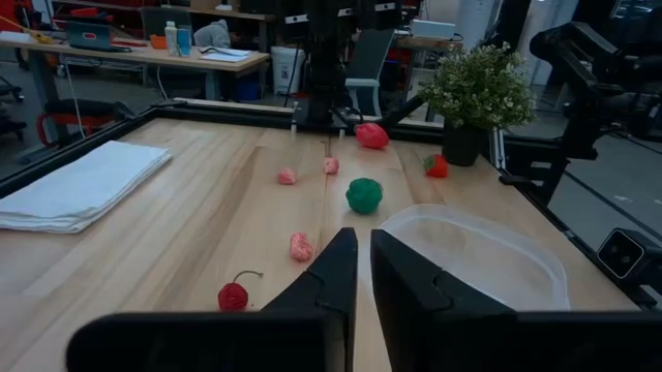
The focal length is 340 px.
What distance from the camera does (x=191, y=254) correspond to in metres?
0.358

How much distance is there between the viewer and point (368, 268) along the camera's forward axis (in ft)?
1.206

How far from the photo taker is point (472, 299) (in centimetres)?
6.2

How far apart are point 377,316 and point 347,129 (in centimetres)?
53.0

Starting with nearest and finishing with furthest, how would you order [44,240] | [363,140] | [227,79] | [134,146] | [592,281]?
[44,240]
[592,281]
[134,146]
[363,140]
[227,79]

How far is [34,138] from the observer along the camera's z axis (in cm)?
272.7

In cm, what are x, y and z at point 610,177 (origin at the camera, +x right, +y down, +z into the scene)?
(257.9, -11.4, 307.7)

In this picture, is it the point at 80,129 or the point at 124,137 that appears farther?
the point at 80,129

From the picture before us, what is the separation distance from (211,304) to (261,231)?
0.395 feet

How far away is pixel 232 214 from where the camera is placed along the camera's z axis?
1.431 feet

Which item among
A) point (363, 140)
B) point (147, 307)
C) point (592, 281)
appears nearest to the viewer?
point (147, 307)

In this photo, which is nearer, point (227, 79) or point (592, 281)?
point (592, 281)

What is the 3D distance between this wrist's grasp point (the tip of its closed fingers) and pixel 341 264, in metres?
0.032

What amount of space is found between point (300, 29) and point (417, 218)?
0.339 metres

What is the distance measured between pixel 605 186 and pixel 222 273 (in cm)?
353.2

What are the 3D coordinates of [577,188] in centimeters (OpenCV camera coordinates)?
(207.8, -0.7, 281.8)

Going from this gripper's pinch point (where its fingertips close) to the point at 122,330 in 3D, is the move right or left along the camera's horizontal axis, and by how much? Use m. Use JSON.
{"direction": "left", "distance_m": 0.032}

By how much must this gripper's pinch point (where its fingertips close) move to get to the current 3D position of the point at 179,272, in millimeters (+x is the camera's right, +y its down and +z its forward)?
(-164, 64, 224)

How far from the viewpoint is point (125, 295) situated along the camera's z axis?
0.301 m

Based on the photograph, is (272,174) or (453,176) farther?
(453,176)

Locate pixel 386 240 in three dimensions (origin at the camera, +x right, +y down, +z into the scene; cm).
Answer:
(1.5, 1.5, 9.6)

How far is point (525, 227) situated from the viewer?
18.98 inches

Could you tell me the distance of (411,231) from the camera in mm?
434

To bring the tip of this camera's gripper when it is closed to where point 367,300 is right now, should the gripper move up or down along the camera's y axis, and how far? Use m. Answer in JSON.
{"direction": "down", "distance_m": 0.088}

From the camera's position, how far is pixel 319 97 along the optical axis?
0.737m

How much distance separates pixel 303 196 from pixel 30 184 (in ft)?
1.170

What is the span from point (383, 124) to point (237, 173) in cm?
38.5
